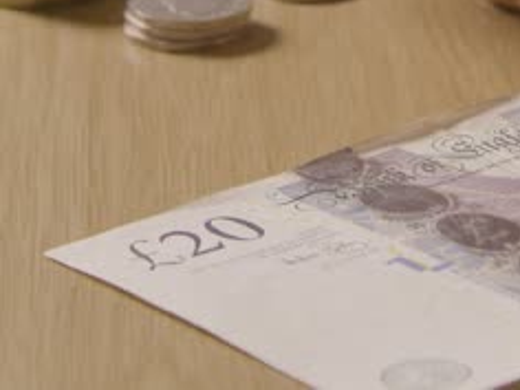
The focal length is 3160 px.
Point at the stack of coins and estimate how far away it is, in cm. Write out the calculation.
Location: (186, 14)
Opposite edges: (126, 18), (250, 9)
Span in pixels = sqrt((250 - 126)^2 + (18 - 9)^2) = 124 px
Real span ≈ 2.3 cm
Depth = focal length * real span / span in pixels = 3160 * 2.3 / 124 = 58.6 cm
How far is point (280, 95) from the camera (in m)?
0.559
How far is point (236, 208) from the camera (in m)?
0.512
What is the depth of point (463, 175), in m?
0.522
